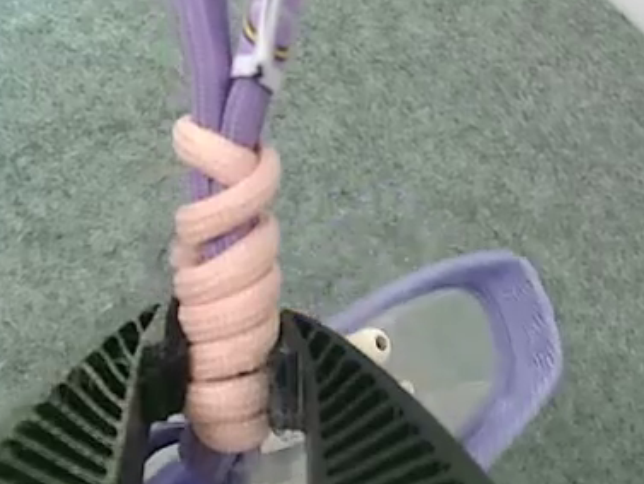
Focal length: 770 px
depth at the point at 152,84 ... 39.4 cm
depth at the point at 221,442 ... 12.0 cm
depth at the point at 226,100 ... 10.9 cm
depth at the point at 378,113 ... 41.6 cm
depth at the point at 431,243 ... 39.4 cm
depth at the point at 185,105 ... 39.3 cm
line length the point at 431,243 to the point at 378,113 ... 7.7 cm
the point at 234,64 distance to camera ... 10.9 cm
